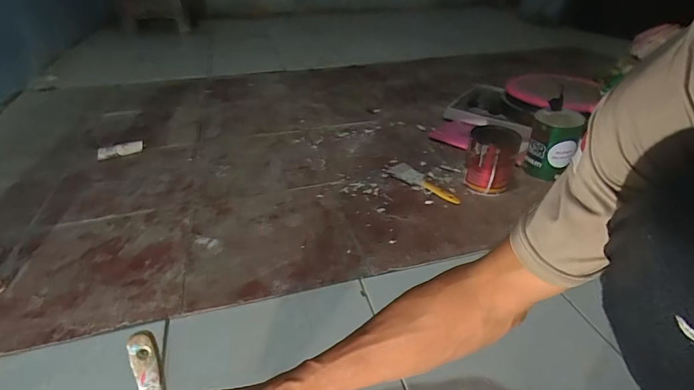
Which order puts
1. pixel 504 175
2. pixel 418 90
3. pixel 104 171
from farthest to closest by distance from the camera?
pixel 418 90, pixel 104 171, pixel 504 175

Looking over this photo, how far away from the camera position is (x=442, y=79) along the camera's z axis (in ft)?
4.89

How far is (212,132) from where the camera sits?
108.8cm

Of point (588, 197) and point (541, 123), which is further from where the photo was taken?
point (541, 123)

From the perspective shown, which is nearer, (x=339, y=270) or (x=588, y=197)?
(x=588, y=197)

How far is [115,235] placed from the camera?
0.73 meters

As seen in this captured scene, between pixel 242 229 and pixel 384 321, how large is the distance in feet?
1.41

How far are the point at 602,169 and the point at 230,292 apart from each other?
1.737 feet

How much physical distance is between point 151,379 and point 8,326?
0.35m

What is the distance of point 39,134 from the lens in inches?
45.45

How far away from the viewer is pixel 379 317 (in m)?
0.41

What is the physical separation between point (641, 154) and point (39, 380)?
688 mm

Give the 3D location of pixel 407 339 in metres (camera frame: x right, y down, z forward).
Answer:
(0.061, 0.146, 0.388)

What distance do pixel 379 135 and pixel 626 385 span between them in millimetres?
779

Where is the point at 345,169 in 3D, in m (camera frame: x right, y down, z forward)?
(-0.004, -0.063, 0.942)

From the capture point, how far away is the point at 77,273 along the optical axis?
651 millimetres

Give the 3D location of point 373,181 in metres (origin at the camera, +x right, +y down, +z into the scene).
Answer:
(0.061, -0.030, 0.893)

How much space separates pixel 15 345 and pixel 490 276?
0.64 meters

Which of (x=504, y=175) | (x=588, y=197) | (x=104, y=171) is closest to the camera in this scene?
(x=588, y=197)

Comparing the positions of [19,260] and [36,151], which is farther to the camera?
[36,151]

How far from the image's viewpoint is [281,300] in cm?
60.6

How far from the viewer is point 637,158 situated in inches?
9.63

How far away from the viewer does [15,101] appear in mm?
1178
